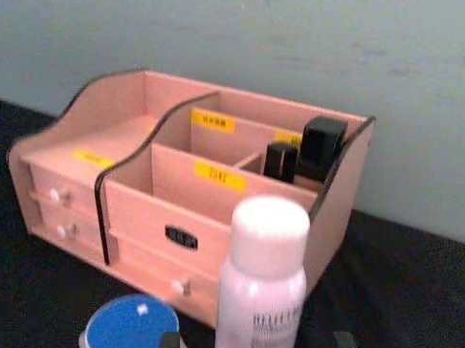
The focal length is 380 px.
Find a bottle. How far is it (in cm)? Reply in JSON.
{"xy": [257, 314], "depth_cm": 17.5}
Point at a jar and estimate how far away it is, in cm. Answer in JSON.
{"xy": [131, 337], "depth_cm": 21.8}
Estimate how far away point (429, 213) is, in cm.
44.9
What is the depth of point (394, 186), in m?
0.455
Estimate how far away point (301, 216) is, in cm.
17.0
